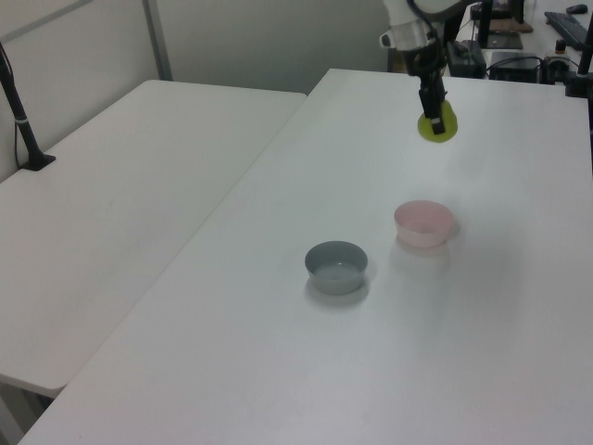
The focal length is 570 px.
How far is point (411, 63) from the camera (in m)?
1.059
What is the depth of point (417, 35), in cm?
101.8
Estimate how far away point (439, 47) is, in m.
1.045
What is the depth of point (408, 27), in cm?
101.4
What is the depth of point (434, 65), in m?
1.049
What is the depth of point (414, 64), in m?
1.056
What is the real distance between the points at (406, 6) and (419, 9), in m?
0.103
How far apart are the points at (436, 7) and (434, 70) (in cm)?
17.8
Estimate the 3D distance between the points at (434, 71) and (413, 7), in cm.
17.0
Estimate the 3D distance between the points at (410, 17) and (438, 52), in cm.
8.8
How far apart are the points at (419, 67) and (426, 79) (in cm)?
2.7
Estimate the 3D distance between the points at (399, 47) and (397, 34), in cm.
2.5
